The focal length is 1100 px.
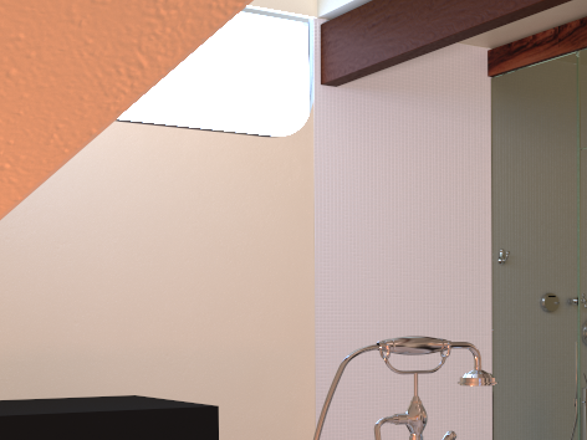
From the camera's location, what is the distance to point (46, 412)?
11.7 feet

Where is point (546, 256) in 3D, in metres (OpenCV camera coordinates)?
(1.25, 0.18, 5.38)

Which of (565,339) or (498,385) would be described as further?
(498,385)

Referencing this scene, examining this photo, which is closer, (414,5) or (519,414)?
(414,5)

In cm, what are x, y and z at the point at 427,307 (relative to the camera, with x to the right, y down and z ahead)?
(68, 44, 555)

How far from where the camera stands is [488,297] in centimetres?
574

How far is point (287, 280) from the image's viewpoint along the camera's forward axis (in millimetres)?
5191

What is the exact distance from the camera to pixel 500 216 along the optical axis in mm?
5727

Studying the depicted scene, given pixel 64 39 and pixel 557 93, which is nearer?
pixel 64 39

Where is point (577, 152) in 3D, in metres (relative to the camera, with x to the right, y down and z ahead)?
(1.36, -0.33, 5.25)

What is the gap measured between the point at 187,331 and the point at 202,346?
10 cm

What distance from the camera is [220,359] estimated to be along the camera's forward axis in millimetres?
4993

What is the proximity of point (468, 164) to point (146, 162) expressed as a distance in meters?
1.75

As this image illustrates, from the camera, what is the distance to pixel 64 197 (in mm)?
4738

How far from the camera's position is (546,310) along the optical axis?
536 cm

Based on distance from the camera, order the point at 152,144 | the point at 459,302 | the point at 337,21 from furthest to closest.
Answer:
the point at 459,302 > the point at 337,21 > the point at 152,144

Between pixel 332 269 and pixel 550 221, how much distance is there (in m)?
1.10

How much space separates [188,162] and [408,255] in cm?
123

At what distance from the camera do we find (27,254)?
464cm

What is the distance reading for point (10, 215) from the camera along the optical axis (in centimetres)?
463

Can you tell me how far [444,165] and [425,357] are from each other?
992mm

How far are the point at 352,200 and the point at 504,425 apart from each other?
1.42 m

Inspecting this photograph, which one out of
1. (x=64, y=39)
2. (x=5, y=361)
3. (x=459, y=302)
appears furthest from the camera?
(x=459, y=302)
